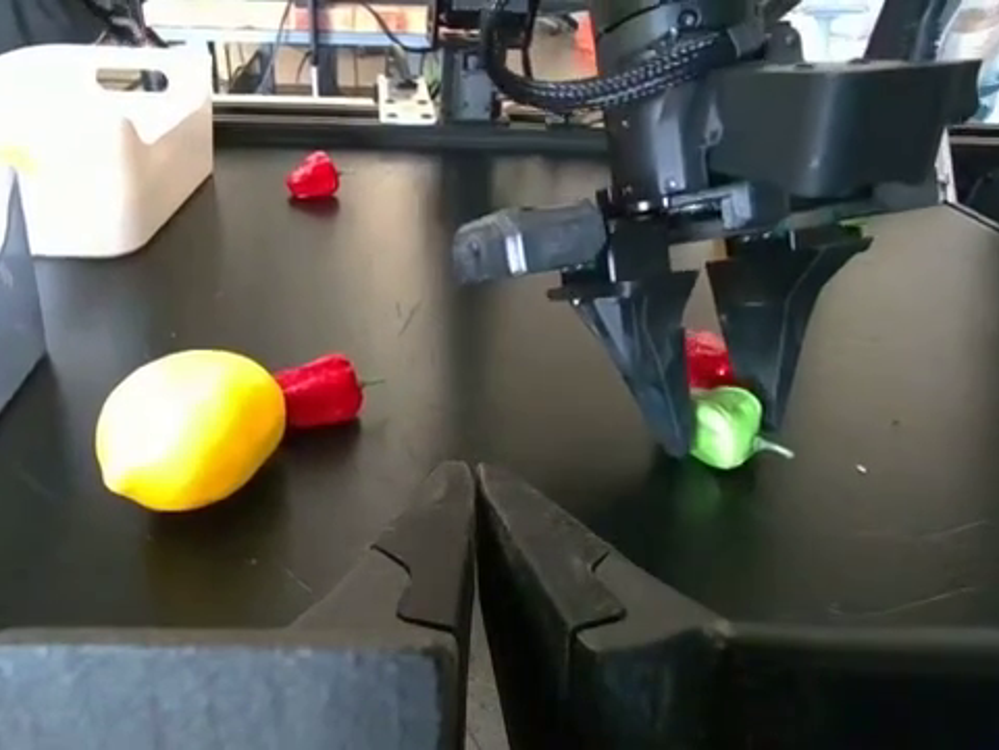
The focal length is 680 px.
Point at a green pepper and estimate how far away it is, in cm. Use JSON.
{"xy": [729, 409], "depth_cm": 25.1}
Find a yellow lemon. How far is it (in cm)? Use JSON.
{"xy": [192, 419], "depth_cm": 20.5}
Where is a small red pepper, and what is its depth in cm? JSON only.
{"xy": [321, 386], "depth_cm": 25.9}
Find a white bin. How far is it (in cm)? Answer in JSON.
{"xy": [109, 148], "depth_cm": 35.9}
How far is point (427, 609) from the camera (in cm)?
6.1
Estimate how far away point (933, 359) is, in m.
0.33
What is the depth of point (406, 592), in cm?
6.4
